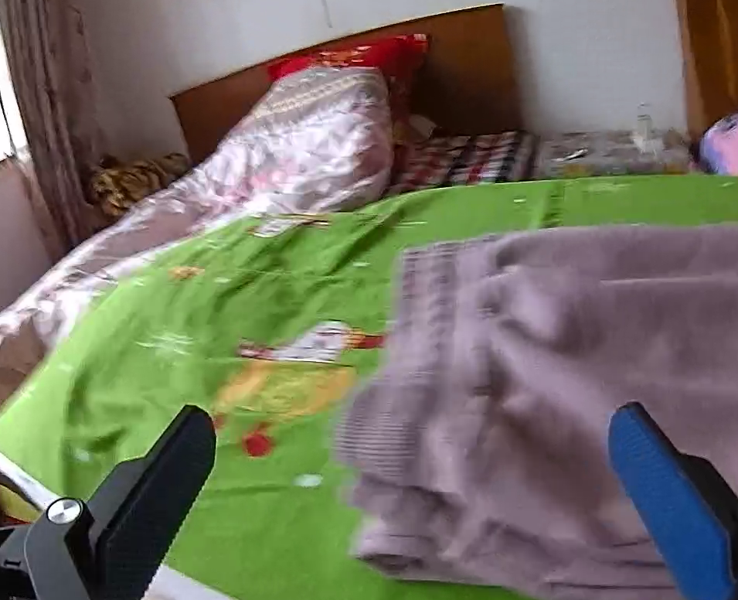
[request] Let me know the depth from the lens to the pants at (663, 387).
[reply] It's about 16.9cm away.
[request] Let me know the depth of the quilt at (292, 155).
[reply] It's about 134.6cm away.
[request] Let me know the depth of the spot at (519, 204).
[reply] It's about 53.1cm away.
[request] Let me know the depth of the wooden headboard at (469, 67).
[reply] It's about 151.2cm away.
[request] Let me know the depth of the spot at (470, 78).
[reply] It's about 153.4cm away.
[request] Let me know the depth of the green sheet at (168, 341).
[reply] It's about 41.9cm away.
